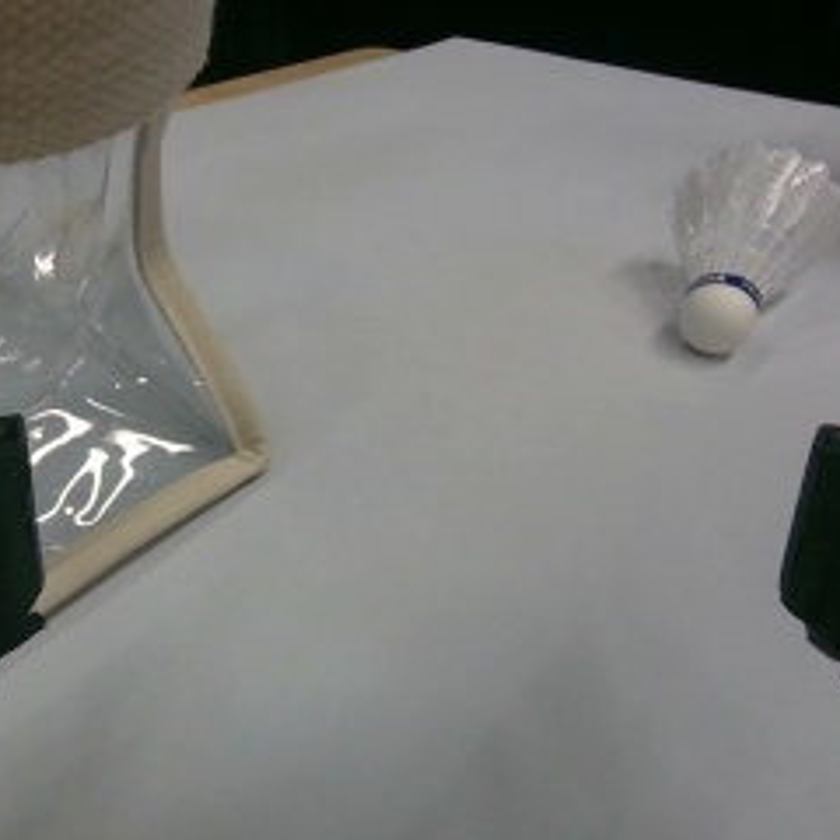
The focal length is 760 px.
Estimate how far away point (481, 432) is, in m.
0.242
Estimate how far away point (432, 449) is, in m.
0.235
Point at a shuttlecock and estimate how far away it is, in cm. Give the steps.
Location: (757, 229)
Edge pixels: (679, 188), (790, 284)
Apparent size = sqrt((790 - 679)**2 + (284 - 188)**2) = 147 px
Real size ~ 5.7 cm
Depth = focal length * real size / apparent size = 760 * 5.7 / 147 = 29.5 cm
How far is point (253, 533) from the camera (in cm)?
20.6
